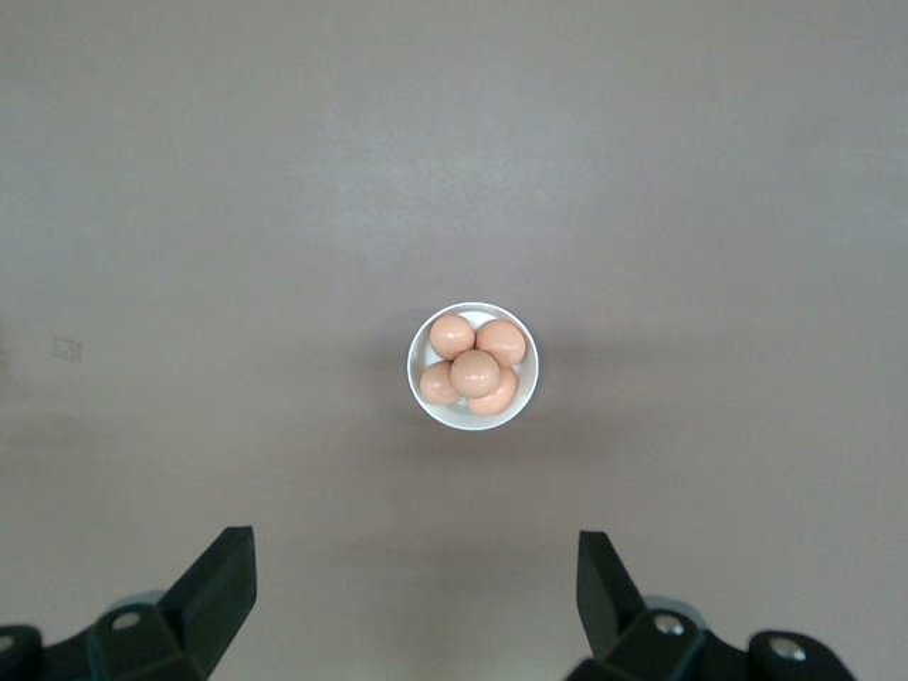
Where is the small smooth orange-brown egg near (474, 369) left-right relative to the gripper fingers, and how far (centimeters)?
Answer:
2.8 centimetres right, roughly.
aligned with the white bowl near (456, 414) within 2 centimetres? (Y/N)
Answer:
N
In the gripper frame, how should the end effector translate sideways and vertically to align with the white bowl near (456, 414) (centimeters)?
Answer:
Move the gripper 1.3 centimetres right and 4.8 centimetres down.
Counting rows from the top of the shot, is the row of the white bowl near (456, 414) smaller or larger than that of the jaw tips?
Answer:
The row number is smaller for the white bowl near (456, 414).
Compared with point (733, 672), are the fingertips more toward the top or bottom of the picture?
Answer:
The fingertips are closer to the top edge than point (733, 672).
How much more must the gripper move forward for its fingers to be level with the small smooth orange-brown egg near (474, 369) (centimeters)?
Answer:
The small smooth orange-brown egg near (474, 369): 30.4 centimetres.
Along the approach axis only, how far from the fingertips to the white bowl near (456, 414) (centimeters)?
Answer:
Something like 34.7 centimetres.
